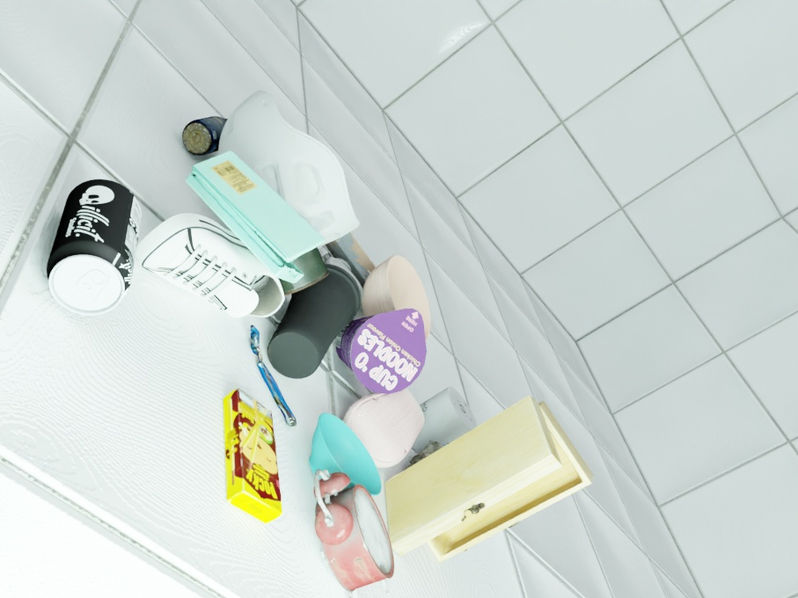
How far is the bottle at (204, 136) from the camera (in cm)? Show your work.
Edges: (181, 133), (221, 133)
True span across the line of sight ≈ 6.5 cm
Span in the image = 221 − 181 = 40 px
Focal length ≈ 810 px
Distance = focal length × true span / span in the image = 810 × 6.5 / 40 = 131.6 cm
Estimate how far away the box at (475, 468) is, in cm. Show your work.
Edges: (388, 531), (567, 438)
True span across the line of sight ≈ 27.5 cm
Span in the image = √((567 − 388)² + (531 − 438)²) = 202 px
Distance = focal length × true span / span in the image = 810 × 27.5 / 202 = 110.3 cm
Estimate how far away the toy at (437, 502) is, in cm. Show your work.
Edges: (440, 448), (440, 560)
True span across the line of sight ≈ 17.1 cm
Span in the image = 560 − 448 = 112 px
Distance = focal length × true span / span in the image = 810 × 17.1 / 112 = 123.7 cm
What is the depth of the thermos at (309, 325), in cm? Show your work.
Edges: (348, 268), (273, 368)
True span across the line of sight ≈ 17.8 cm
Span in the image = √((348 − 273)² + (368 − 268)²) = 125 px
Distance = focal length × true span / span in the image = 810 × 17.8 / 125 = 115.3 cm
